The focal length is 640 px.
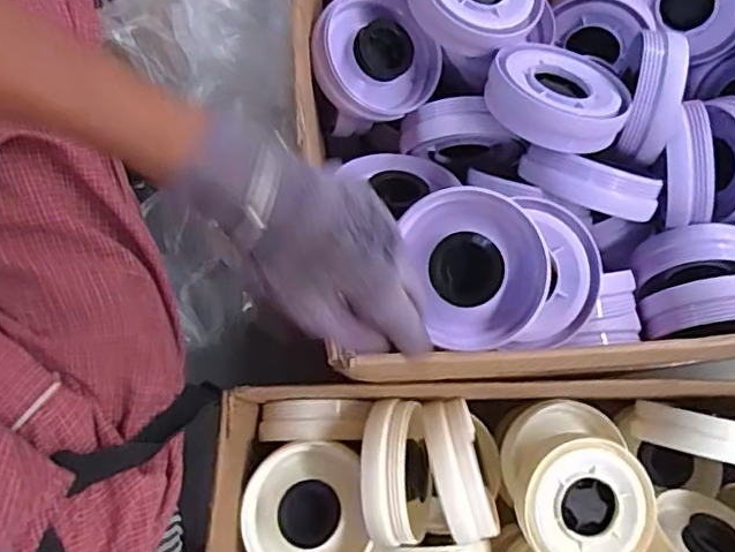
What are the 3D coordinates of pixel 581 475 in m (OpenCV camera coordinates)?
(0.213, 0.194, 0.659)

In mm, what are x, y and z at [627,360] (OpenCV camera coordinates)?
(209, 66, 522)

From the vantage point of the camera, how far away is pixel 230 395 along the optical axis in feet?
1.916

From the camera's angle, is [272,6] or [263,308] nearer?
[272,6]

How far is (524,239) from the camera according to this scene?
1.700ft

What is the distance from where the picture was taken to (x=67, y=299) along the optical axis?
449 millimetres

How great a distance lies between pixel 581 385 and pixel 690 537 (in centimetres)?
23.6

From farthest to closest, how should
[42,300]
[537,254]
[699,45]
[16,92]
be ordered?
[699,45] > [537,254] > [42,300] > [16,92]

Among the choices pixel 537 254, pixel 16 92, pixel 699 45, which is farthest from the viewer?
pixel 699 45

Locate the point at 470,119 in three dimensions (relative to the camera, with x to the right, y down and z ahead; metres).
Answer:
(0.100, -0.152, 0.604)

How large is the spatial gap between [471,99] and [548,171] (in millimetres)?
102

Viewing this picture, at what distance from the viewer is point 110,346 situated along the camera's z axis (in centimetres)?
45.4

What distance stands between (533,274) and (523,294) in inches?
0.74

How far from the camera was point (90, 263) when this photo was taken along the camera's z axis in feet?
1.547

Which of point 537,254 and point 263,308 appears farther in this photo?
point 263,308

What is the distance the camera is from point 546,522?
25.60 inches

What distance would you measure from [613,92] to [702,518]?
458mm

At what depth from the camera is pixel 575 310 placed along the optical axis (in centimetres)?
54.8

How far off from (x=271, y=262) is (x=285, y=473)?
1.436 ft

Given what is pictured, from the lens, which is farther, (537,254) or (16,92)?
(537,254)

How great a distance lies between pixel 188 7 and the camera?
61.3cm

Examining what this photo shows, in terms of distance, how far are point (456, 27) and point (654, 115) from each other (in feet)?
0.681

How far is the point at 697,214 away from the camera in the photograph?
0.616 meters
